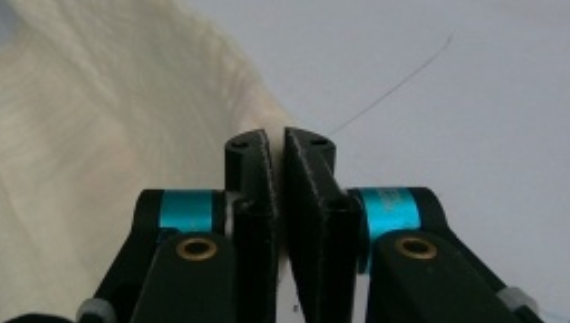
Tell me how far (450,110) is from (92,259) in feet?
0.576

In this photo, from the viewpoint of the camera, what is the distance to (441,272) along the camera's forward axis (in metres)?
0.068

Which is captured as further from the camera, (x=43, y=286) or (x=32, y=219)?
(x=32, y=219)

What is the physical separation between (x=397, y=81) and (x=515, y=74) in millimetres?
54

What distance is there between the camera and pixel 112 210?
21.7 centimetres

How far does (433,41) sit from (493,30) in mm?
31

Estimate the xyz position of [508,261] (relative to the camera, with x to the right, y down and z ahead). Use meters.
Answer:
(0.081, 0.037, 0.189)

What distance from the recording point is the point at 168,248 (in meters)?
0.068

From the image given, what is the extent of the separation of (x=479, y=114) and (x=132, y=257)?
0.196m

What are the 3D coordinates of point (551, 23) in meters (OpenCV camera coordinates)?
(0.134, -0.071, 0.263)

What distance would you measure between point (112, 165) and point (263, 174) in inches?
6.43

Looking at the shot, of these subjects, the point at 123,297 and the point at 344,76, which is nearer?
the point at 123,297

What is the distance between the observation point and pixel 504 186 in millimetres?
208

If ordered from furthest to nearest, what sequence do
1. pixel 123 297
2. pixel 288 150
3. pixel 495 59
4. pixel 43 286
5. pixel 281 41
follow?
pixel 281 41
pixel 495 59
pixel 43 286
pixel 288 150
pixel 123 297

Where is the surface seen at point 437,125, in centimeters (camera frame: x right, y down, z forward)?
(6.8, -1.6, 23.0)

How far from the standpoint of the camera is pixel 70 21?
242mm

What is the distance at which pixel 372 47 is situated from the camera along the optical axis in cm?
26.6

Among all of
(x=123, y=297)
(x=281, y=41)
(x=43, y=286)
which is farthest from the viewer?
(x=281, y=41)

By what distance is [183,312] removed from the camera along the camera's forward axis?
0.056 metres

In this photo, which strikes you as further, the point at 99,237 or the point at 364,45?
the point at 364,45

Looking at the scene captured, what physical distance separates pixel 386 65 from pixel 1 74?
23.4cm

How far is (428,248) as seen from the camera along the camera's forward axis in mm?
73

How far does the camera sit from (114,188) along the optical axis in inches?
8.84
